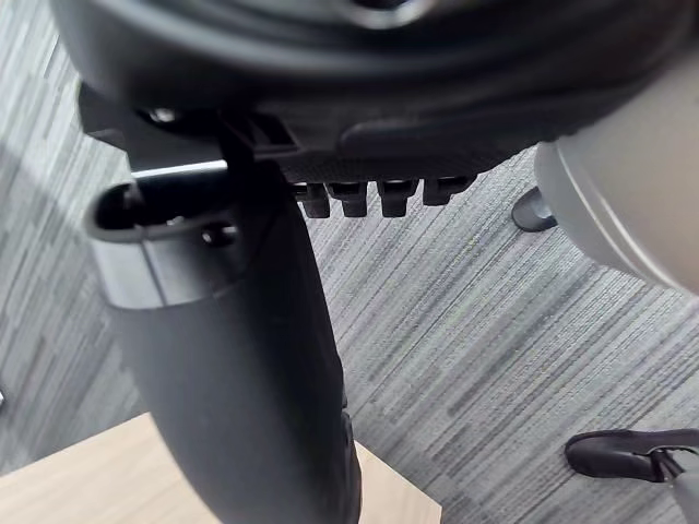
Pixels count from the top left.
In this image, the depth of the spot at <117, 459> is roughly 0.384 meters.
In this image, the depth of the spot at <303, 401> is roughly 0.060 meters.
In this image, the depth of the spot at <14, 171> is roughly 0.989 meters.
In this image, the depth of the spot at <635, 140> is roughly 0.061 meters.
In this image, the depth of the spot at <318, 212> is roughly 0.129 meters.
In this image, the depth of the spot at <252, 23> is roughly 0.038 meters.
